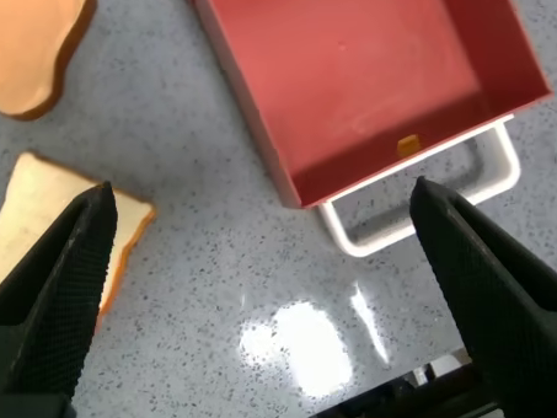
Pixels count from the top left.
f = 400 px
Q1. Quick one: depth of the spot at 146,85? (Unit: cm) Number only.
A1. 31.3

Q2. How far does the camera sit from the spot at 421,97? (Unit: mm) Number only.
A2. 346

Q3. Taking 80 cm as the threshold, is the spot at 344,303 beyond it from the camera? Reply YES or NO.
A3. NO.

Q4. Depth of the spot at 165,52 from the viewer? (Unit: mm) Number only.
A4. 316

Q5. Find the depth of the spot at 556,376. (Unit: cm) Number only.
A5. 7.4

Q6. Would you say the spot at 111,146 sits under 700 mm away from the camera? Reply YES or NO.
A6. YES.

